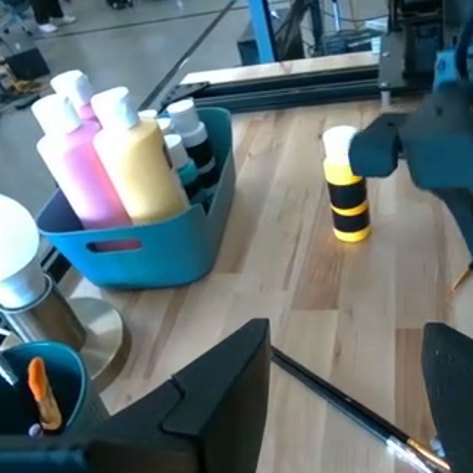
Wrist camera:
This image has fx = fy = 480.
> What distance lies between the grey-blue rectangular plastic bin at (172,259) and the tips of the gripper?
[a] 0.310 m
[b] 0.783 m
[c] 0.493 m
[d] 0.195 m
[a]
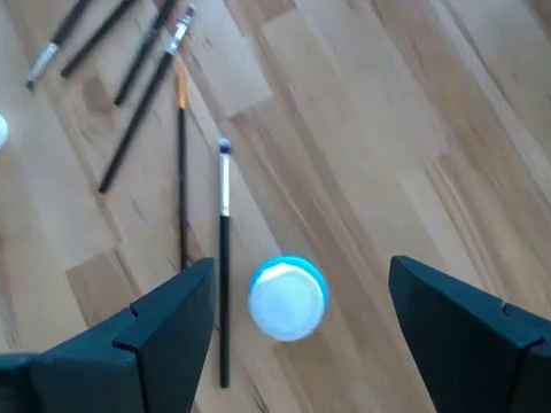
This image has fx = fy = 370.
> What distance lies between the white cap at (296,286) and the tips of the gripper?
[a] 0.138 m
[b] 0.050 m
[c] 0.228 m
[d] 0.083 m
[b]
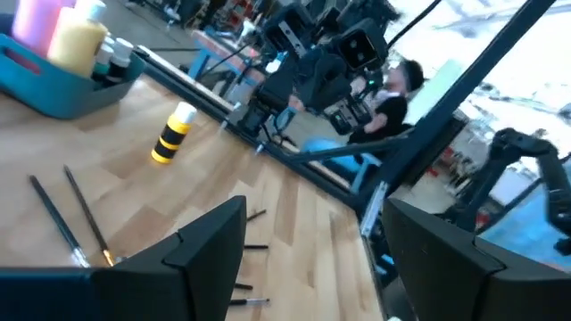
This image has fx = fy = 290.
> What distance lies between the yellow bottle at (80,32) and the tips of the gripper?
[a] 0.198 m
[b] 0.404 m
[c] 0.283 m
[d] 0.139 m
[b]
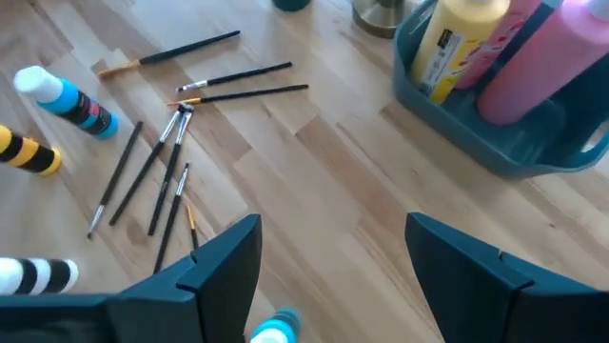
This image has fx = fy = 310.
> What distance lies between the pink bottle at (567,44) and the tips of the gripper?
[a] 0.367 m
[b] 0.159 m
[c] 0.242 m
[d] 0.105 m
[c]
